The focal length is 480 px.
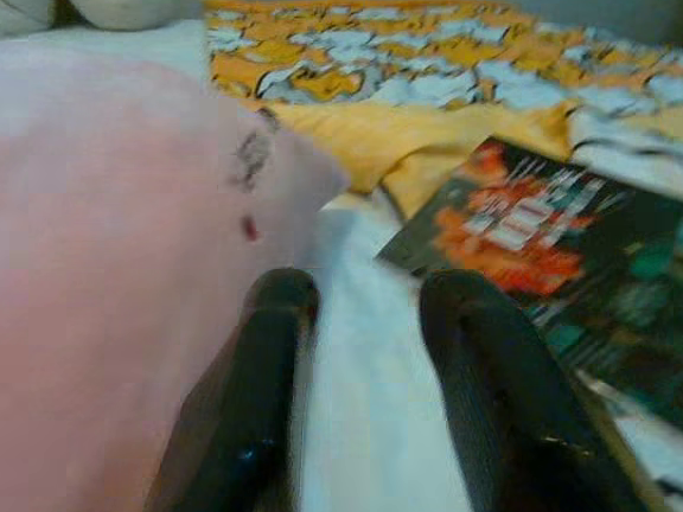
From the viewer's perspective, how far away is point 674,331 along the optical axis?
253 millimetres

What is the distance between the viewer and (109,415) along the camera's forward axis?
0.418ft

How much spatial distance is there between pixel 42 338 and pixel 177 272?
0.155 ft

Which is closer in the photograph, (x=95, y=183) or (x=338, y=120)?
(x=95, y=183)

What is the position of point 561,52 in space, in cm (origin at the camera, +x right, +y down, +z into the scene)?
(39.3, -36.4, 83.9)

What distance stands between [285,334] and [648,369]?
244 mm

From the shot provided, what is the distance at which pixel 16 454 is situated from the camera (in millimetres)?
112

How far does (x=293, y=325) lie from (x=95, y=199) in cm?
12.1

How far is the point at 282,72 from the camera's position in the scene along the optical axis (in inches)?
28.04

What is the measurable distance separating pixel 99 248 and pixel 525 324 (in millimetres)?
132

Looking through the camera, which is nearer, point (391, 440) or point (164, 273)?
point (164, 273)

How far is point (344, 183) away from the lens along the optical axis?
0.363m

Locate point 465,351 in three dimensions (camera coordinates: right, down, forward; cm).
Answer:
(2.0, 1.5, 7.6)

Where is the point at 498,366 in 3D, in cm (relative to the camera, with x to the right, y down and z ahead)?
(2.2, 1.6, 6.8)

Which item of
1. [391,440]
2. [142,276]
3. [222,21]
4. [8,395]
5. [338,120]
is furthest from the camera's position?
[222,21]

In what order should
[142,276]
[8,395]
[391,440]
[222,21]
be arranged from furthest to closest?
[222,21], [391,440], [142,276], [8,395]

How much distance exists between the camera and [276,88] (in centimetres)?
65.3

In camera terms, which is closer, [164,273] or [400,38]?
[164,273]

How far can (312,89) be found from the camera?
2.129 ft

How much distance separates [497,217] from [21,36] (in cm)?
105.0

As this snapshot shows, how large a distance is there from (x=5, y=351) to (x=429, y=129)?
1.125 feet

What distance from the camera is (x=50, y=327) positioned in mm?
130

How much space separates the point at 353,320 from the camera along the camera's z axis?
0.298 m
